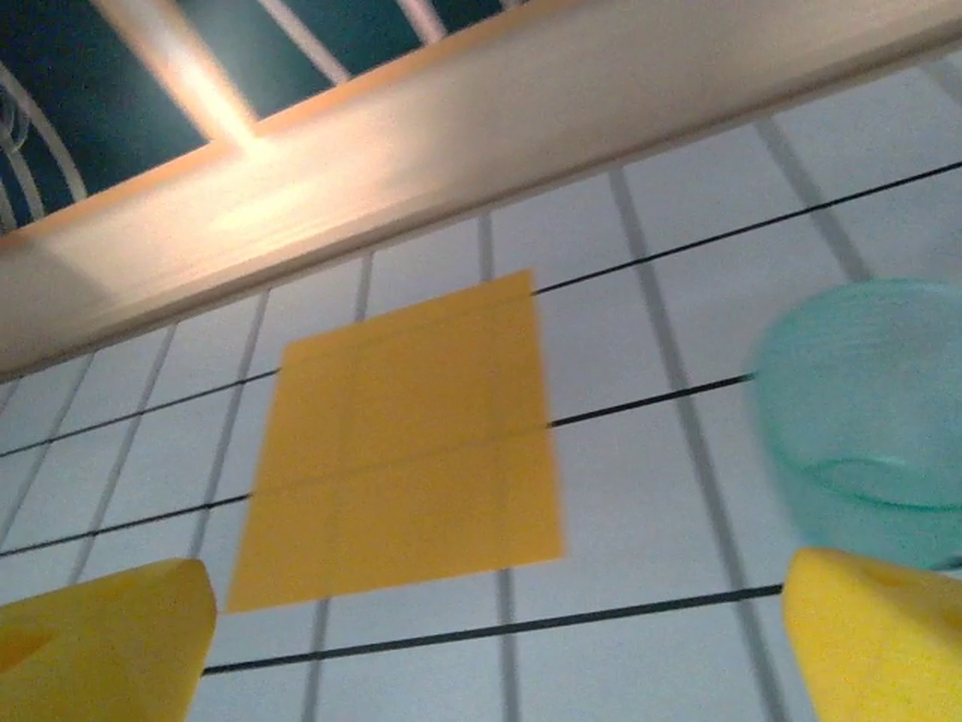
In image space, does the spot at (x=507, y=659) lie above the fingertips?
no

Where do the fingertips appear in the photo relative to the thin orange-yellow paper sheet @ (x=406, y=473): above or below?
below

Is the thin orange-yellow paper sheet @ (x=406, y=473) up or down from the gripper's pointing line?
down

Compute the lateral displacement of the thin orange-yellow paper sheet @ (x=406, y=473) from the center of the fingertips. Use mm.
45 mm left

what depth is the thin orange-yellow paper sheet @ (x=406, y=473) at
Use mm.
roughly 335 mm

